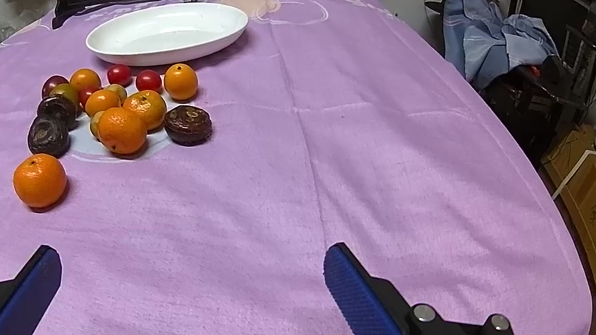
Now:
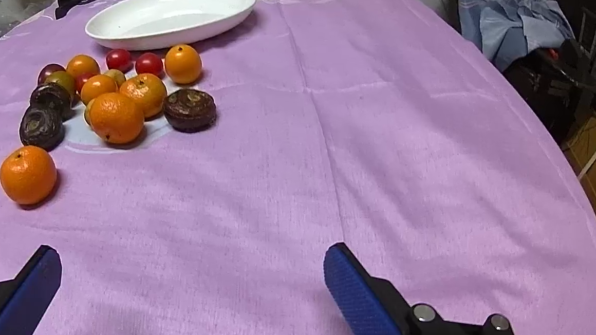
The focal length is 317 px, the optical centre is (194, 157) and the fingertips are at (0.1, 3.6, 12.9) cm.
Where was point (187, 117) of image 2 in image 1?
[187, 132]
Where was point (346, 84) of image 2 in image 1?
[329, 104]
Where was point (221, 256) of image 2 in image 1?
[220, 254]
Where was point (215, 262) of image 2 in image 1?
[215, 259]
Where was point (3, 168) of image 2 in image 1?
[17, 174]
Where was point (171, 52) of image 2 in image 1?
[171, 70]
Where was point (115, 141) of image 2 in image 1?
[120, 152]
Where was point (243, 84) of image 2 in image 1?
[237, 102]
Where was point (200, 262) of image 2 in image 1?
[203, 259]
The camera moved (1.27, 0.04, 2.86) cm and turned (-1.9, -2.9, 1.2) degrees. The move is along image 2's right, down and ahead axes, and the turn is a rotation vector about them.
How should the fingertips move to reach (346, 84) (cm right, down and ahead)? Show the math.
In image 1: (329, 104)
Lens distortion: too large to triangulate
Depth: about 26.4 cm
Right of the camera: about 14.0 cm
Down from the camera: about -6.8 cm
From the fingertips = (right, down, depth) - fingertips = (14.0, -6.8, 26.4) - (0.1, 3.6, 12.9) = (13.9, -10.4, 13.5) cm
Would closing now pinch that exact spot? no
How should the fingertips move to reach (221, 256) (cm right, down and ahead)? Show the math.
In image 1: (220, 254)
Lens distortion: small
With the camera's turn undone = (220, 254) rotated by (1.9, 2.9, -1.2) degrees = (238, 242)
Parallax in x = 238 - 221 = 17 px
Pixels from centre = 238 - 194 = 44 px
Depth = (focal length * move right - pixels from centre * move ahead) / parallax = (317 * 1.27 - 44 * 2.86) / 17 = (402.59 - 125.84) / 17 = 276.75 / 17 = 16.3 cm
Right of the camera: about 1.4 cm
Down from the camera: about 5.3 cm
From the fingertips = (right, down, depth) - fingertips = (1.4, 5.3, 16.3) - (0.1, 3.6, 12.9) = (1.3, 1.7, 3.4) cm
Would closing now pinch that exact spot? no
